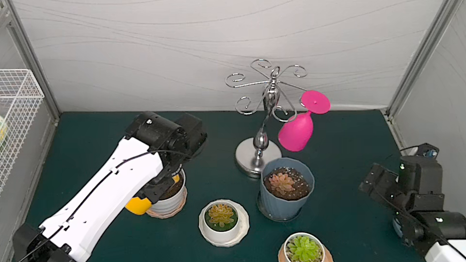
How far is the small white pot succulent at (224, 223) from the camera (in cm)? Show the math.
Endpoints: (224, 199), (224, 247)
Physical size ≈ 12.1 cm
Size in the image = 247 - 199 = 48 px
Focal length ≈ 350 px
Distance from the camera = focal length · physical size / size in the image = 350 · 12.1 / 48 = 88.2 cm
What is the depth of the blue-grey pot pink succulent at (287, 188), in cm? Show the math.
Endpoints: (287, 156), (287, 220)
Physical size ≈ 16.9 cm
Size in the image = 220 - 156 = 64 px
Distance from the camera = focal length · physical size / size in the image = 350 · 16.9 / 64 = 92.4 cm
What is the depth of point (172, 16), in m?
0.99
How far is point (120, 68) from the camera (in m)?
1.12
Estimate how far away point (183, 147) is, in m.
0.57
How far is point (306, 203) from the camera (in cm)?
92.3
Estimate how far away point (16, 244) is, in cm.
45.0
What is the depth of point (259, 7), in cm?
97.7
